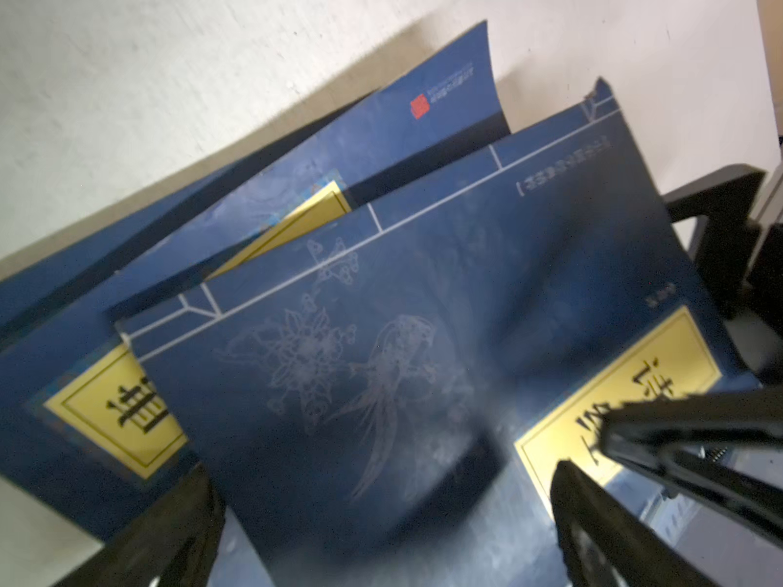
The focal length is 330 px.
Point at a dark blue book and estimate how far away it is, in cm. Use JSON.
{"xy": [414, 357], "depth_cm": 11.0}
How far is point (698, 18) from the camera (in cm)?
24.6
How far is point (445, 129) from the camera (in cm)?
12.5
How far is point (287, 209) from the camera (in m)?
0.111
